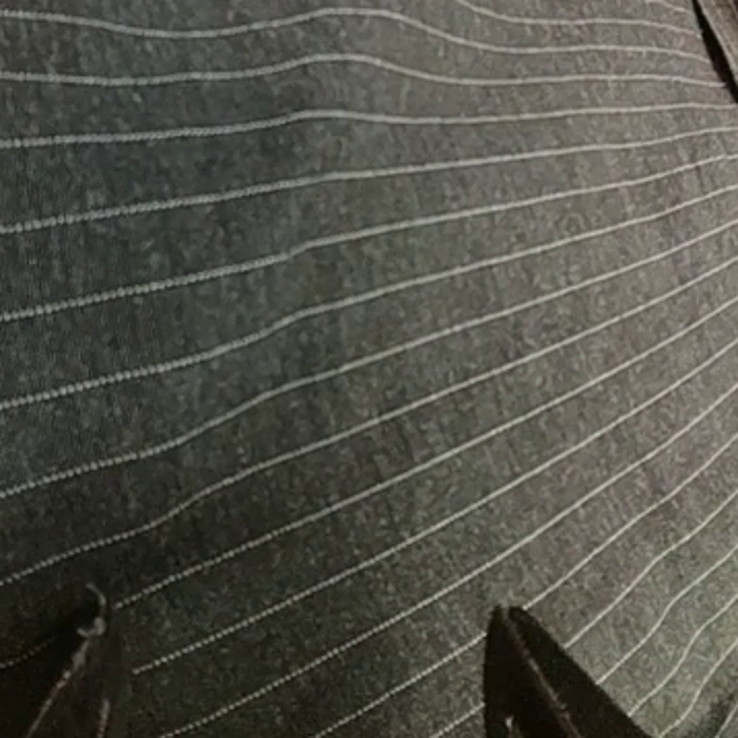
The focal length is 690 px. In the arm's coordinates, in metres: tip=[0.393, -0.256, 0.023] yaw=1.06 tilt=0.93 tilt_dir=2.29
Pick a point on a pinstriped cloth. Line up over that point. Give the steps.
Pinstriped cloth: at (227, 200)
Going straight down, the gripper lands at: (277, 639)
Offset right in the image ≈ -0.013 m
Offset up in the image ≈ 0.076 m
Image right, in the arm's axes = (cos(yaw), sin(yaw)) = (cos(1.06), sin(1.06)) = (0.489, 0.872)
Image up, in the arm's axes = (-sin(yaw), cos(yaw)) = (-0.872, 0.489)
Move = offset right × image right + offset up × image up = -0.013 × (0.489, 0.872) + 0.076 × (-0.872, 0.489) = (-0.073, 0.026) m
New position = tip + move = (0.393, -0.256) + (-0.073, 0.026) = (0.320, -0.230) m
Length of the move = √((-0.073)² + 0.026²) = 0.077 m
Lined up before moving (within 0.02 m)? 0.077 ≥ 0.02, so no
